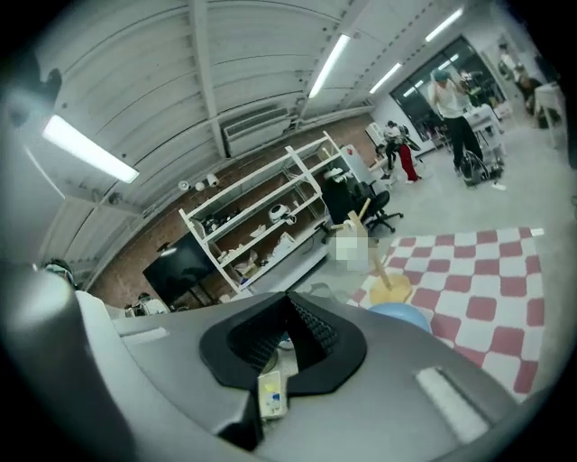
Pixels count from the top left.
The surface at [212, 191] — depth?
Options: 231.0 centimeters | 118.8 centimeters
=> 231.0 centimeters
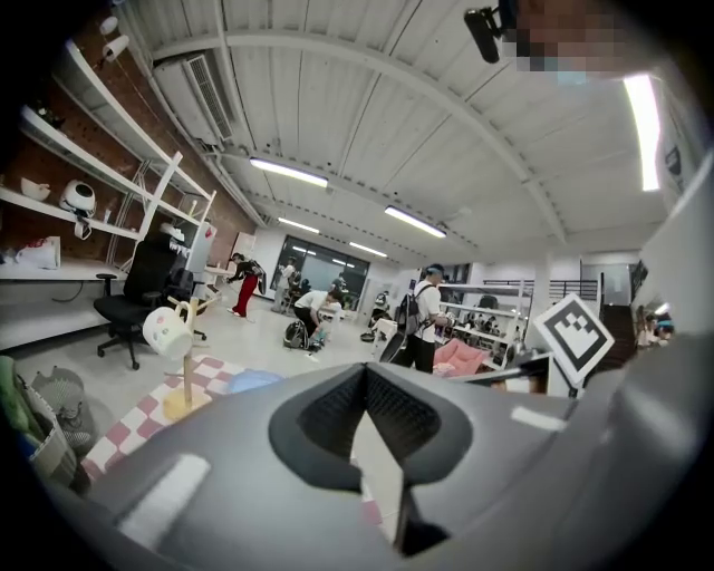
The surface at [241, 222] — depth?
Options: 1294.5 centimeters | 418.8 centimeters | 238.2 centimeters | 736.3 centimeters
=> 418.8 centimeters
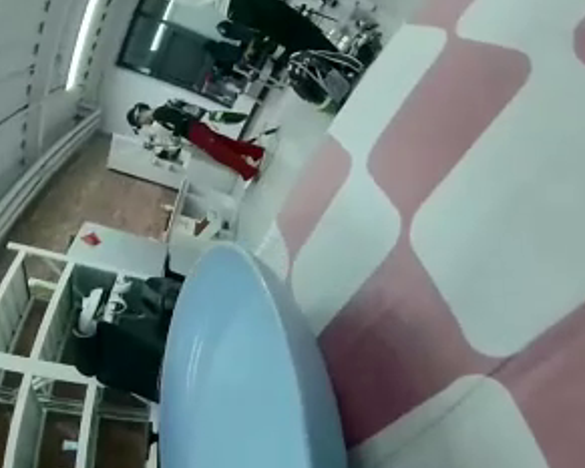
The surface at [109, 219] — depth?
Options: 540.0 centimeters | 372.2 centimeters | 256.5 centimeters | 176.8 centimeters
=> 372.2 centimeters
